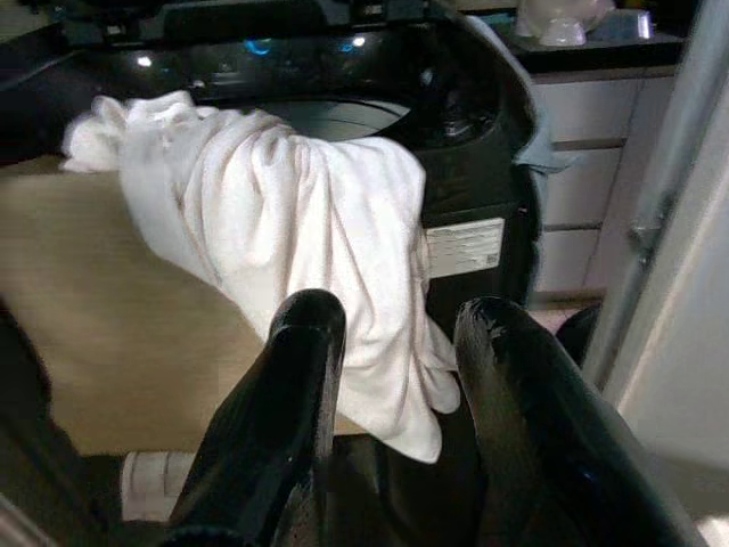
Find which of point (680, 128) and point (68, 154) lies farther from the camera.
point (68, 154)
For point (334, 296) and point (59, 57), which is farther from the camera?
point (59, 57)
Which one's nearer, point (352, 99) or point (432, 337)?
point (432, 337)
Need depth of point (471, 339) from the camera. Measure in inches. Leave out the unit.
3.7
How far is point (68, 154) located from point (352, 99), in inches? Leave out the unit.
17.2
